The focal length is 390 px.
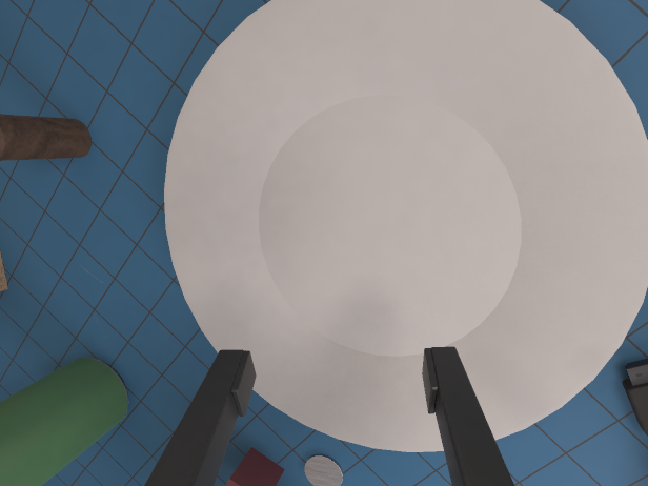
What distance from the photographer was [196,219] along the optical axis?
0.22 meters

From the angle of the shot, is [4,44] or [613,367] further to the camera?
[4,44]

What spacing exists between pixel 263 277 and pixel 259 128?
0.258 ft

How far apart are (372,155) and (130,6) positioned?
0.15 m

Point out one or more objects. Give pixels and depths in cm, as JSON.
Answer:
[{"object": "block", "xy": [255, 474], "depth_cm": 24.6}, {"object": "plate", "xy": [411, 205], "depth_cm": 18.5}, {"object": "can", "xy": [25, 433], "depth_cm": 22.6}, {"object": "cylinder", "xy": [27, 137], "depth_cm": 21.0}, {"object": "coin", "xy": [323, 471], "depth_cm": 24.5}]

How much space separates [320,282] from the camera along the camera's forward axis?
21.2 centimetres

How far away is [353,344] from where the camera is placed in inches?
8.42

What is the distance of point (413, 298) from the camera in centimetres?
19.6

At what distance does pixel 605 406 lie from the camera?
0.18 meters

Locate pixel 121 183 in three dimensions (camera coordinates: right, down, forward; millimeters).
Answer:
(-118, -35, 244)

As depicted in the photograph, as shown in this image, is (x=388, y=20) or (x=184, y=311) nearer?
(x=388, y=20)

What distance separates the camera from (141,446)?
29.5 cm

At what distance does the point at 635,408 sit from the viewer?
16.8 cm

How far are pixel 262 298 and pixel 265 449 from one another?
10.8 centimetres

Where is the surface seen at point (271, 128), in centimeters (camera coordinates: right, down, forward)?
(-2.5, -5.6, 19.7)

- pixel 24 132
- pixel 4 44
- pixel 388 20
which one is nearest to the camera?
pixel 388 20

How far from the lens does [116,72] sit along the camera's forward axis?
22.7 cm
